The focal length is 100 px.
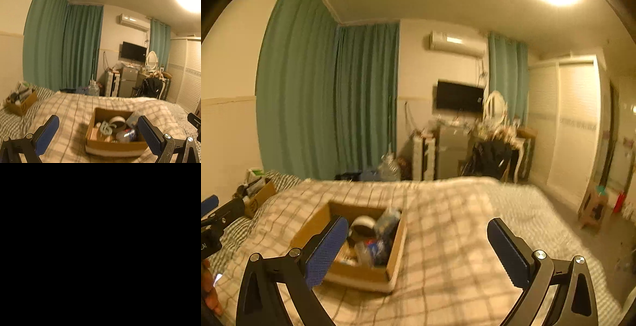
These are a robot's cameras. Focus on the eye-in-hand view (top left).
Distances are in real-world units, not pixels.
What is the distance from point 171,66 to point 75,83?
2.942 m

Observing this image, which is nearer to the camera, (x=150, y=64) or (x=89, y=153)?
(x=89, y=153)

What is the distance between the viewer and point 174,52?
85.64 inches

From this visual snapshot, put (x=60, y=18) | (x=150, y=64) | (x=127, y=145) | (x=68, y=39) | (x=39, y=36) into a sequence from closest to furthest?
1. (x=127, y=145)
2. (x=39, y=36)
3. (x=60, y=18)
4. (x=68, y=39)
5. (x=150, y=64)

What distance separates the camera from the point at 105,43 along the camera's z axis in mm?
2286

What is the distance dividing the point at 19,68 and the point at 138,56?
8.322 feet

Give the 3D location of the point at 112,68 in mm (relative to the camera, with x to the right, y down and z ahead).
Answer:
(307, -341, 2422)

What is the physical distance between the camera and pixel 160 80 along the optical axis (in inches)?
56.41

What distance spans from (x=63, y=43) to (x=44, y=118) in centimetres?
219.5

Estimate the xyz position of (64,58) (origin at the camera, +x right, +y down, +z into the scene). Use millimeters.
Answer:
(-881, -595, 2210)

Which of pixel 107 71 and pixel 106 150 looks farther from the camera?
pixel 107 71

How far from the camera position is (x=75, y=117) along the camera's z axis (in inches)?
16.38

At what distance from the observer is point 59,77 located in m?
2.146

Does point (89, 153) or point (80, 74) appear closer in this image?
point (89, 153)

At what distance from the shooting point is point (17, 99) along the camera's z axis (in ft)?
1.293

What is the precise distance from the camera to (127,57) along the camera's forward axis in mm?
2360

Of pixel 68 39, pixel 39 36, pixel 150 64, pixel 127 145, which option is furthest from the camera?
pixel 150 64

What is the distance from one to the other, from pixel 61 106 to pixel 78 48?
206.2cm

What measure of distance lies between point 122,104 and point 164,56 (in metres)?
2.781

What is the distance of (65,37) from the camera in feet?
6.828

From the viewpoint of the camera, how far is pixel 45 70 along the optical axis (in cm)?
136.5

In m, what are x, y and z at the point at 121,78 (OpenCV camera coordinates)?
(0.479, -0.078, 2.116)

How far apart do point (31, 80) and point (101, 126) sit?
3.478ft
